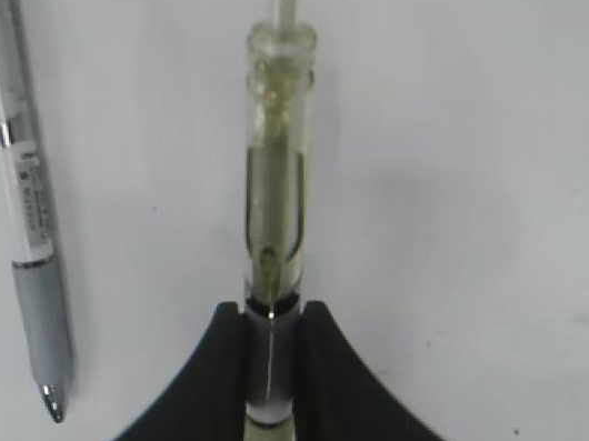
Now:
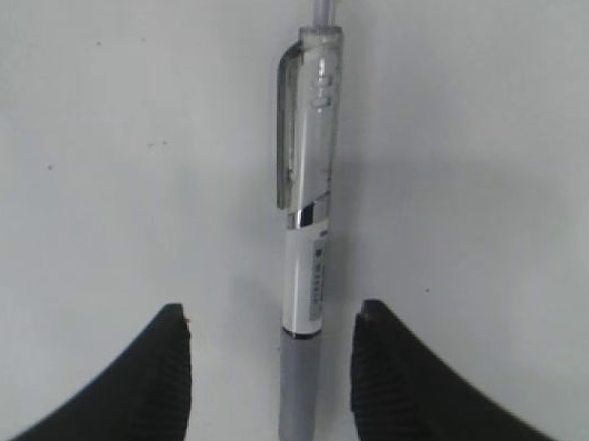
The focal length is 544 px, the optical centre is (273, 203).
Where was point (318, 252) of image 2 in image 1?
[22, 175]
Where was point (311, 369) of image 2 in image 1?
[47, 298]
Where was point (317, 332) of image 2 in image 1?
[44, 259]
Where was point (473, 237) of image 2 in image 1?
[183, 146]
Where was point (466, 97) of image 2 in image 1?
[143, 4]
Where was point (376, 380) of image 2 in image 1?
on the gripper
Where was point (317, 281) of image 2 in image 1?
[31, 205]
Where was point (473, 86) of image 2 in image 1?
out of view
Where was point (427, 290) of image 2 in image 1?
[153, 205]
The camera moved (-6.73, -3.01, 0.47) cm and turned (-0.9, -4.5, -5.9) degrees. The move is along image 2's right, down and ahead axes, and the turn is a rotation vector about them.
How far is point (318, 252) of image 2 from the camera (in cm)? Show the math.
Match in image 1: (22, 175)
Lens distortion: small
With the camera's turn undone = (22, 175) rotated by (0.9, 4.5, 5.9) degrees = (76, 145)
Shift in x = 76 - 318 = -242 px
Pixels from centre = 76 - 273 = -197 px
Depth = (focal length · move right - pixels from centre · move ahead) / shift = (544 · (-6.73) - (-197) · 0.47) / (-242) = (-3661.12 - (-92.59)) / (-242) = -3568.53 / (-242) = 14.7 cm
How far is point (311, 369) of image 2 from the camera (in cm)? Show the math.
Match in image 1: (47, 298)
Lens distortion: small
With the camera's turn undone = (47, 298) rotated by (0.9, 4.5, 5.9) degrees = (88, 266)
Shift in x = 88 - 311 = -223 px
Pixels from centre = 88 - 273 = -185 px
Depth = (focal length · move right - pixels from centre · move ahead) / shift = (544 · (-6.73) - (-185) · 0.47) / (-223) = (-3661.12 - (-86.95)) / (-223) = -3574.17 / (-223) = 16.0 cm
